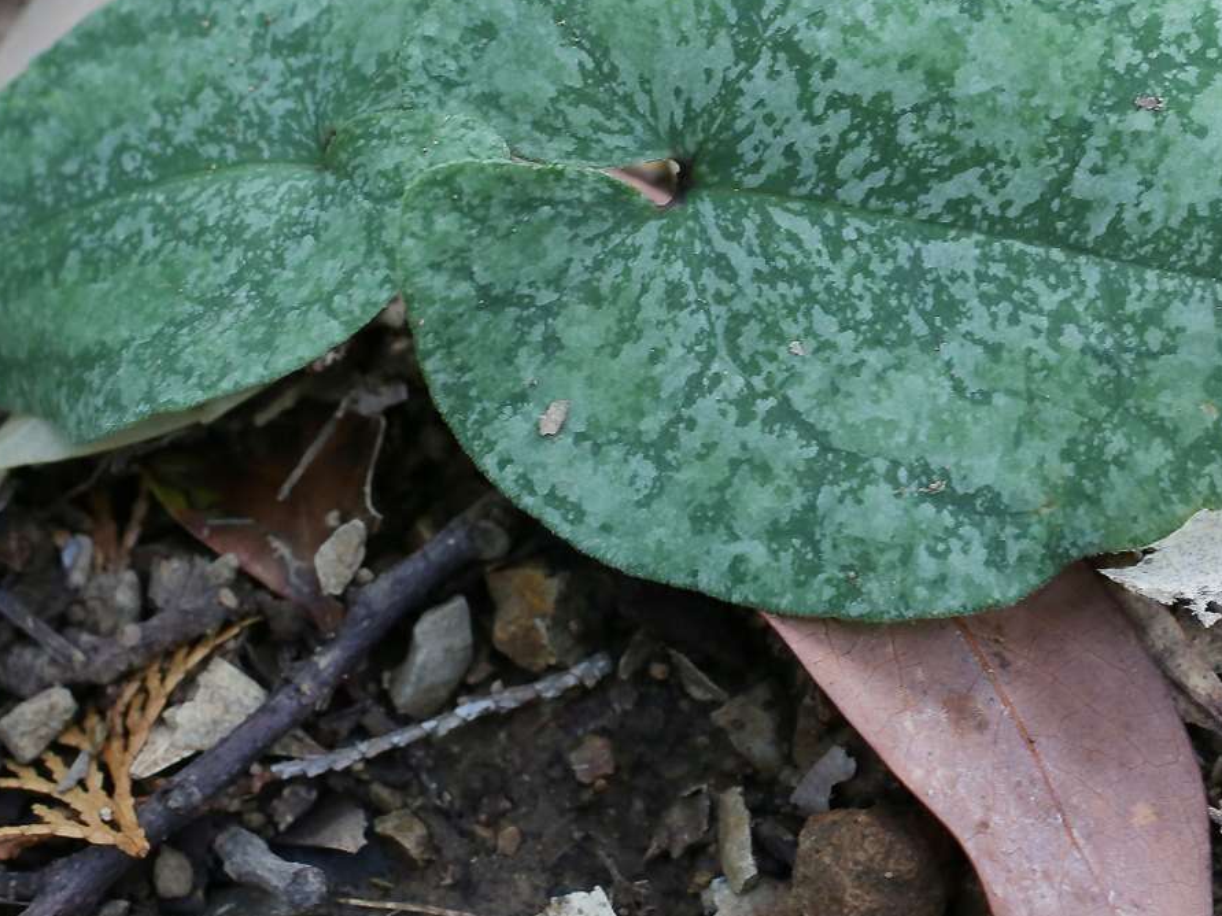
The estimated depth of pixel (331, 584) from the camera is 22.8 cm.
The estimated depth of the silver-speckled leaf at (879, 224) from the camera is 21.0 cm.
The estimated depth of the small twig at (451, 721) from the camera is 22.1 cm.
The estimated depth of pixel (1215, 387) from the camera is 19.9 cm.
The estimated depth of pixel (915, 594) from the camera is 20.2 cm.
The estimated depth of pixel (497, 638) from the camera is 22.4 cm.
